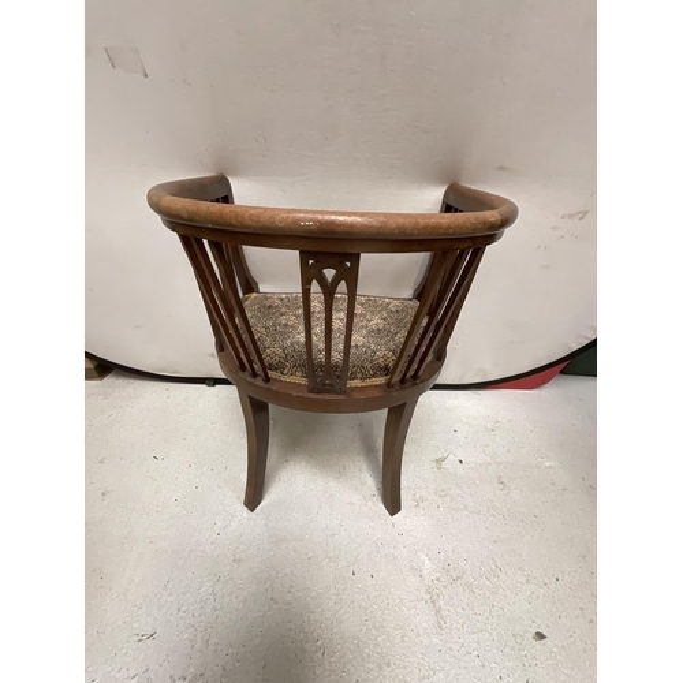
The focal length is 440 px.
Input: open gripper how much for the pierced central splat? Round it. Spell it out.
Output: Eight centimetres
